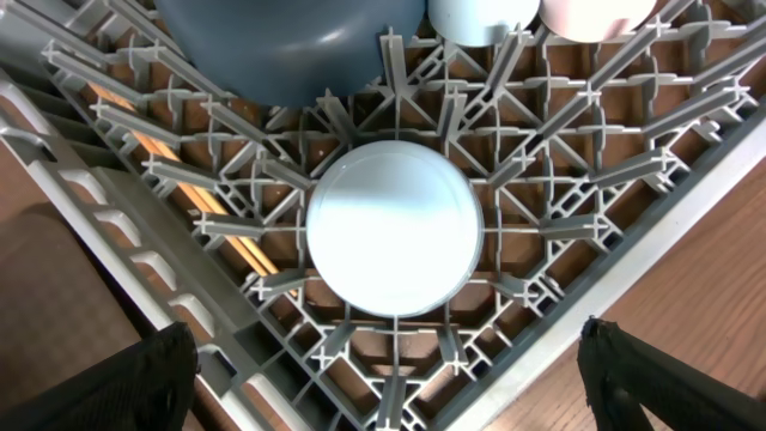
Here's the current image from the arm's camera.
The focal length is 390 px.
Q1. Would the upturned light blue bowl go between two walls 23 centimetres apart? True or false?
A1. True

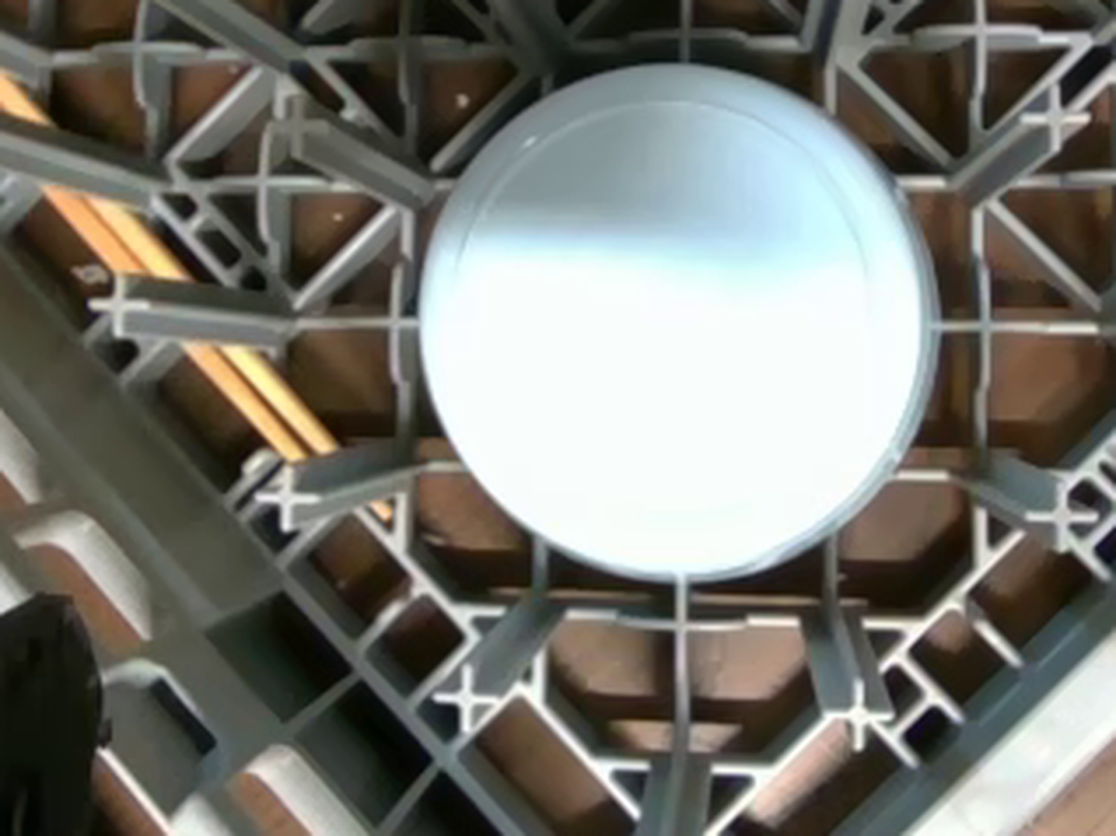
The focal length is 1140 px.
Q2. Would the overturned light blue bowl go between two walls 20 centimetres apart? True or false?
A2. True

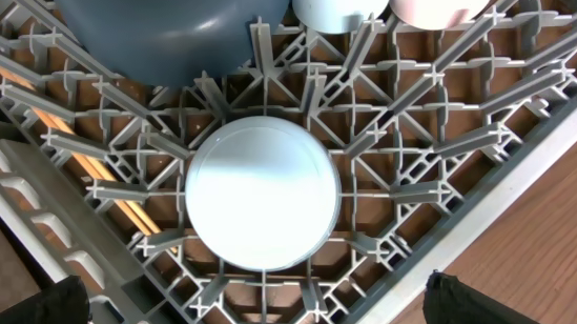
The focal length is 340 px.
Q3. Would the upturned white cup go between two walls 7 centimetres apart? True or false?
A3. False

